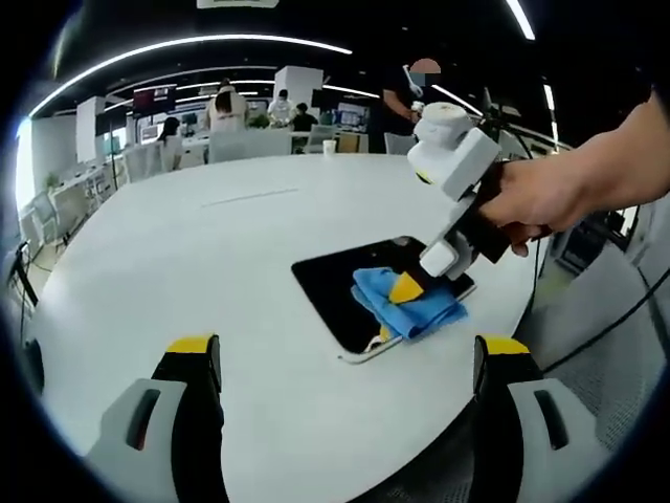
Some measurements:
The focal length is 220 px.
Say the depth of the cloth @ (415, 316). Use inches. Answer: I'd say 8.3 in.
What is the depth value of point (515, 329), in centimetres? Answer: Close to 21.7 cm.
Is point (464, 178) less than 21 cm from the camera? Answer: Yes.
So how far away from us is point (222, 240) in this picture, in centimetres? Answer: Somewhere near 35.2 cm.
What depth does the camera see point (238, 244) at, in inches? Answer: It's about 13.6 in away.
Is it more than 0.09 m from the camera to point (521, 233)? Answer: Yes.
